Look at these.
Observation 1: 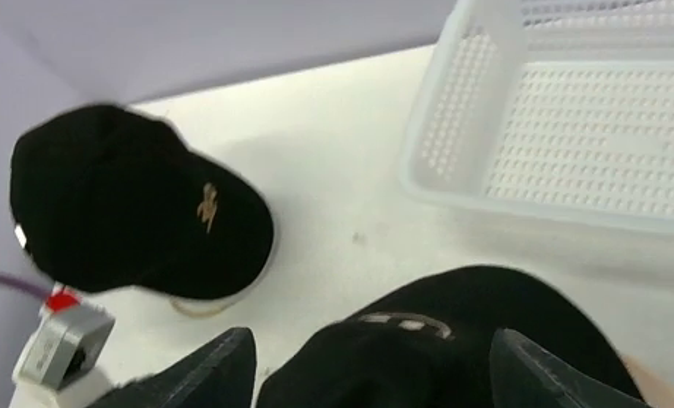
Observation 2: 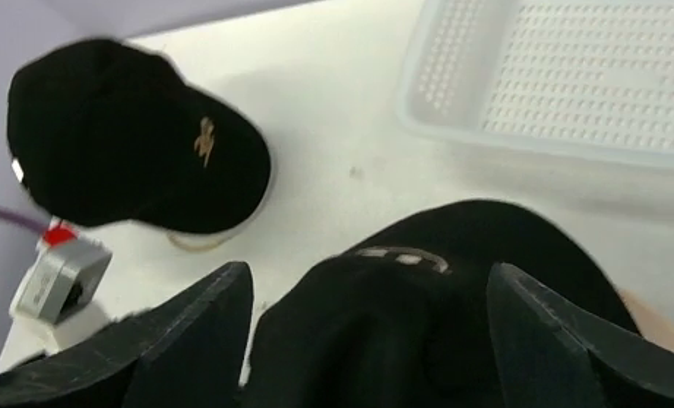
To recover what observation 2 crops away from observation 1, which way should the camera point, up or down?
up
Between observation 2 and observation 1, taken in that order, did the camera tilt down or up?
up
